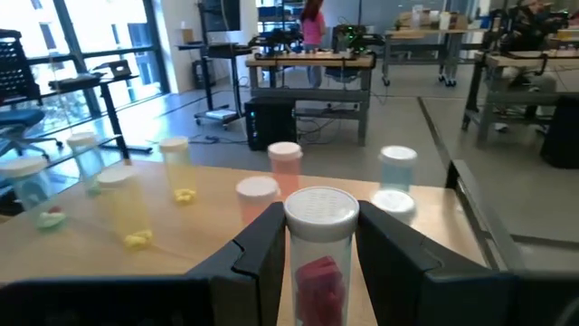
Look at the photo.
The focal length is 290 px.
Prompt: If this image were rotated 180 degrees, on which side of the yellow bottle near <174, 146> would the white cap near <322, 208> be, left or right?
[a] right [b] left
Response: b

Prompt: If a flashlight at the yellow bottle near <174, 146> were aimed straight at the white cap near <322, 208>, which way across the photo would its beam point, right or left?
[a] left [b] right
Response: b

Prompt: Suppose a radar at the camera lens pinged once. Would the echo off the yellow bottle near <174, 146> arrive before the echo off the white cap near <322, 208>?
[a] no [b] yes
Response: a

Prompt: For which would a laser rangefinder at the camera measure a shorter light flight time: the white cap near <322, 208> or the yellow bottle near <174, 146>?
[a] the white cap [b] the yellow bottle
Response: a

